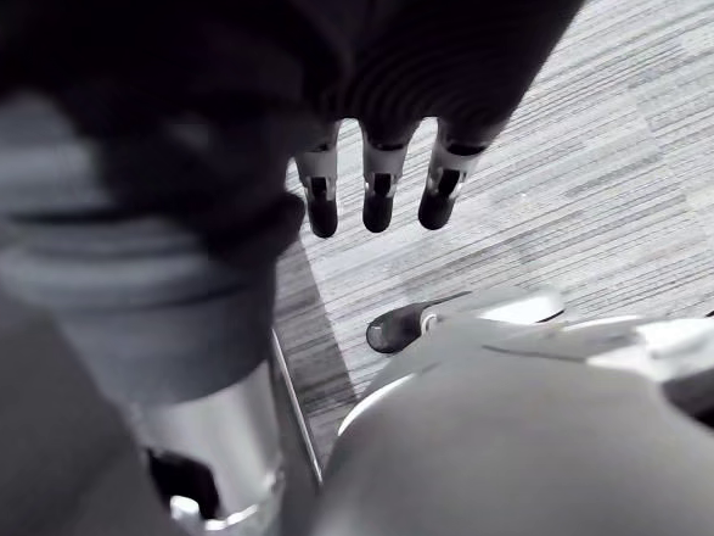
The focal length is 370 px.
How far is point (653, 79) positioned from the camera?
546 mm

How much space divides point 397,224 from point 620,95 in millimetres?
382

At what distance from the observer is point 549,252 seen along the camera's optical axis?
54.9 cm

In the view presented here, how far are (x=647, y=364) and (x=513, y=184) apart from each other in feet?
1.673

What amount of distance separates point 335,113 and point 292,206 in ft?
0.059

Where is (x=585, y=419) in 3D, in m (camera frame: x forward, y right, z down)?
(0.095, 0.060, 0.040)

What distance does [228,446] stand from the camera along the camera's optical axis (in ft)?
0.223

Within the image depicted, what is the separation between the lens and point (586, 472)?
81mm

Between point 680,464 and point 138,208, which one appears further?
point 680,464

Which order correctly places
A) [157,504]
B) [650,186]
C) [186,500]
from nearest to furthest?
[186,500]
[157,504]
[650,186]

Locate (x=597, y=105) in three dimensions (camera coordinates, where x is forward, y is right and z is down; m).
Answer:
(0.559, 0.364, -0.246)

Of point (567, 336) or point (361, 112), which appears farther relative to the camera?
point (567, 336)

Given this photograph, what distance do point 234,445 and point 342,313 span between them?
0.535m

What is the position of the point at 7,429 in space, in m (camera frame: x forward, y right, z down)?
(0.138, -0.136, 0.063)

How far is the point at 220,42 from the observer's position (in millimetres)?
40

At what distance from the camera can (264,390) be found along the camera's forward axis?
7.2 cm

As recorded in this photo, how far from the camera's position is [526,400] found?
4.21 inches

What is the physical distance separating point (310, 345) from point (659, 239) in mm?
542

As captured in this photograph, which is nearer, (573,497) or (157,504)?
(573,497)

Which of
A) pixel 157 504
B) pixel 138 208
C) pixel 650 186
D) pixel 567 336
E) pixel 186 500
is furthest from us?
pixel 650 186

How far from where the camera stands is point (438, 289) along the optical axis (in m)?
0.573

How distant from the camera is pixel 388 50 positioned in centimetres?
6.4

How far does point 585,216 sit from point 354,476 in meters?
0.574
